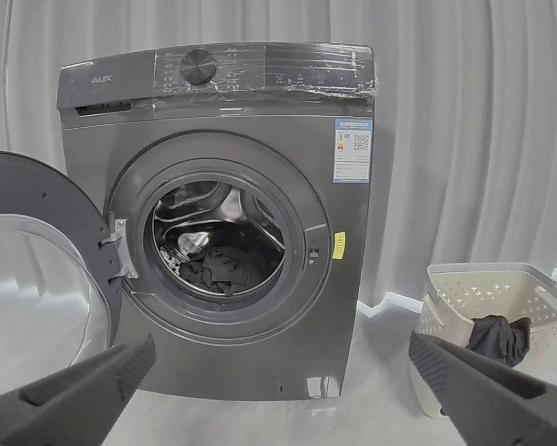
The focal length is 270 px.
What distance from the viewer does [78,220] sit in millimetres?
397

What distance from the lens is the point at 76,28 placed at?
0.663 meters

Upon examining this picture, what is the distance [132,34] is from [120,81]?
619mm

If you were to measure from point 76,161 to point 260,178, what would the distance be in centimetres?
37.3

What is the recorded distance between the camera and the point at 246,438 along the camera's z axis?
0.578 m

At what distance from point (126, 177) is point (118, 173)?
0.062 ft

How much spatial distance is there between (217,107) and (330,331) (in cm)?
52.1

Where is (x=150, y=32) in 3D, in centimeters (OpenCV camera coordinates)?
(-43.3, -63.4, 72.3)

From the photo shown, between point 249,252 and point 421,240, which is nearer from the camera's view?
point 249,252

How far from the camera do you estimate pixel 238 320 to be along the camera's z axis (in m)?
0.577

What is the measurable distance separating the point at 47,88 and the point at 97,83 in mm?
666

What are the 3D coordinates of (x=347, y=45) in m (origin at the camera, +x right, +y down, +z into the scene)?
(0.120, -0.302, 0.397)

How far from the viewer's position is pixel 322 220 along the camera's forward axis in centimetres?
50.2

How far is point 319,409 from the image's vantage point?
0.660 meters

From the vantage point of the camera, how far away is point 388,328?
959mm

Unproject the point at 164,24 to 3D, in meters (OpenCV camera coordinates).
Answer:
(-0.397, -0.684, 0.745)

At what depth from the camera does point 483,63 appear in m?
0.738

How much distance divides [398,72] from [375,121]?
18.2 cm

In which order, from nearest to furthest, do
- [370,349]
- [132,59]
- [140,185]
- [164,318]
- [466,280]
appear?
1. [132,59]
2. [140,185]
3. [164,318]
4. [466,280]
5. [370,349]

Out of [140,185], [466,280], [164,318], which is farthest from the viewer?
[466,280]

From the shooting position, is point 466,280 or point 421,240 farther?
point 421,240

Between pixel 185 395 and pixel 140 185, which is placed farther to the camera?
pixel 185 395

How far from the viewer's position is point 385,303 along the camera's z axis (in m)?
1.099
